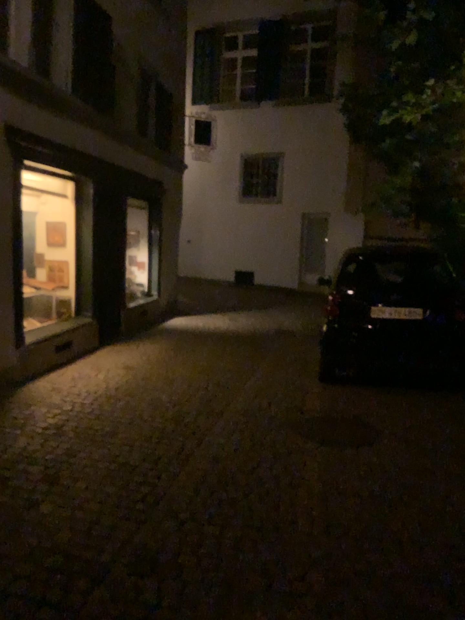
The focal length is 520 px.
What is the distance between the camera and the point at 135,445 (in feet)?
12.8

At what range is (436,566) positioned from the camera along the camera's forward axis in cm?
250

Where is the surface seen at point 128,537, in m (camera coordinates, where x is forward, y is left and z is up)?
(2.72, 0.54, -1.22)

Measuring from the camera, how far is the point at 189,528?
2.83m

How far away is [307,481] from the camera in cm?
340

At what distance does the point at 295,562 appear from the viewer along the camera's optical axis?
8.36 ft

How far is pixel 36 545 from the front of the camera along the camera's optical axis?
103 inches

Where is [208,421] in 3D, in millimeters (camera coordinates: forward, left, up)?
(4512, 201, -1022)

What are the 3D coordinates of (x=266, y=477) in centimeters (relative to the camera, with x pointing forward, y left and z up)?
(346, -23, -115)

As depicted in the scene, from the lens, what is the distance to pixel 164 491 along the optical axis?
10.6ft

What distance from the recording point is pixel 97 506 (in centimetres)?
300

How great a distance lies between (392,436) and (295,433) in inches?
30.6

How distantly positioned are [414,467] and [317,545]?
1.25 meters

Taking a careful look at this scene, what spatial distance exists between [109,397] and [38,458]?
1.40m

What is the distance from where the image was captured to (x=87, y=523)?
2826mm
